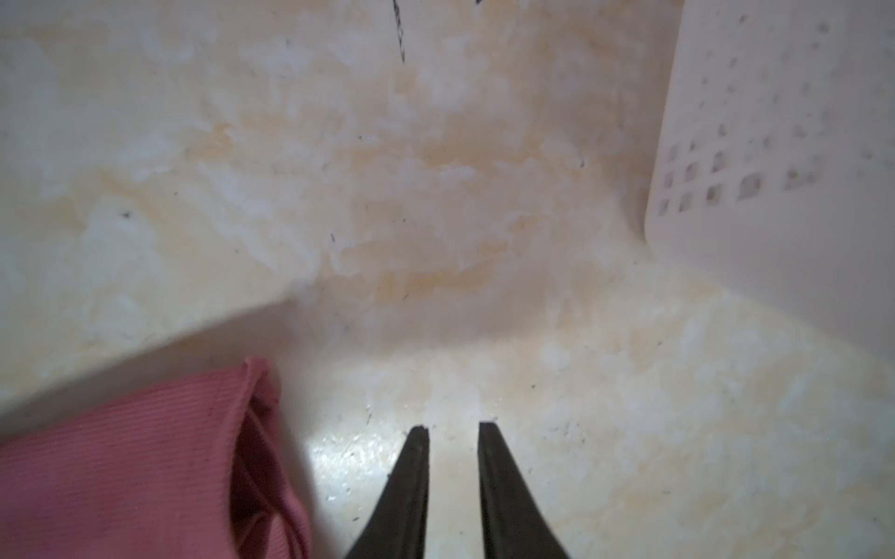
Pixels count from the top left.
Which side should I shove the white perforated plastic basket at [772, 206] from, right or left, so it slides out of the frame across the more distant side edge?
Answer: right
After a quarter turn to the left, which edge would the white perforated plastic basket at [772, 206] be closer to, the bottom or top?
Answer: top
